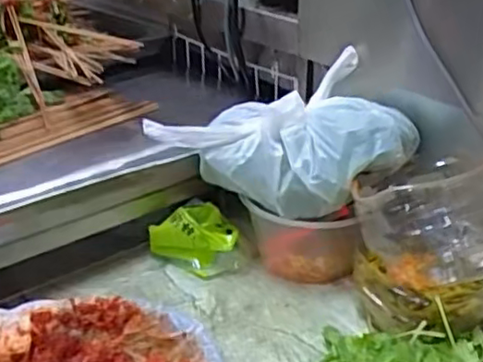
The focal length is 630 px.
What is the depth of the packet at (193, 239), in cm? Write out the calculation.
Edges: (148, 239), (238, 239)
Real size ≈ 10.3 cm
Apparent size = 238 - 148 = 90 px
Depth = focal length × real size / apparent size = 630 × 10.3 / 90 = 72.1 cm
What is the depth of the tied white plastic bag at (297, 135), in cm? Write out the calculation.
Edges: (143, 121), (419, 142)
Real size ≈ 30.7 cm
Apparent size = √((419 - 143)² + (142 - 121)²) = 277 px
Depth = focal length × real size / apparent size = 630 × 30.7 / 277 = 69.8 cm
